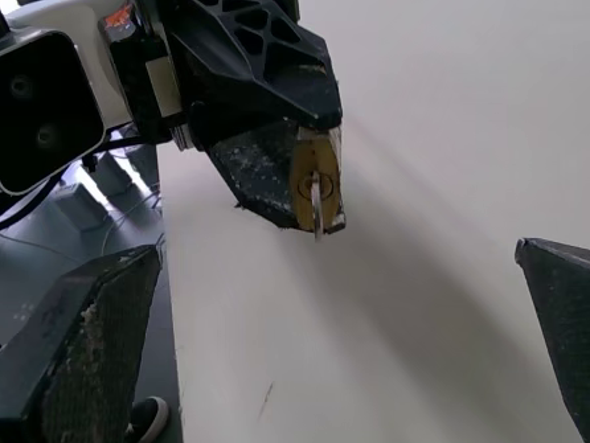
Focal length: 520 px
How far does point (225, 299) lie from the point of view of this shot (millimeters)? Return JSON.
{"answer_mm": 291}

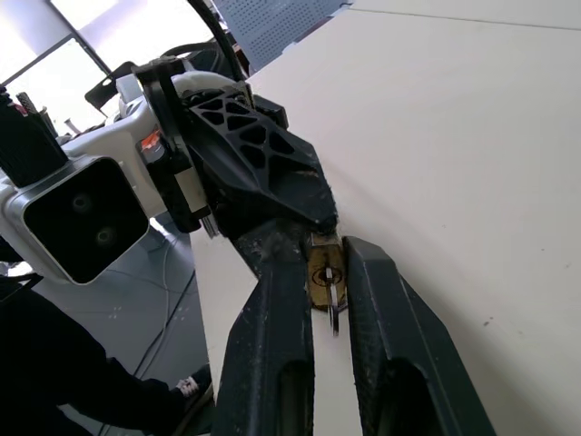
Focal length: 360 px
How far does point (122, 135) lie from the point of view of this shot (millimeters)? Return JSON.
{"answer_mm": 146}

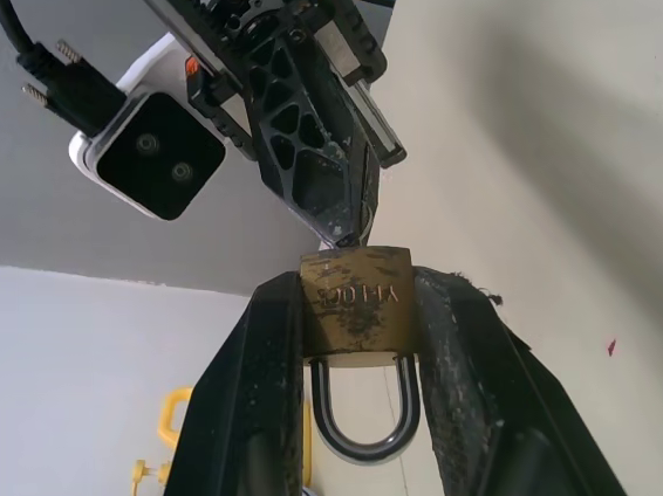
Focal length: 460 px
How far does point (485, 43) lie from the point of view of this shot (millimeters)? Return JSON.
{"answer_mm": 328}

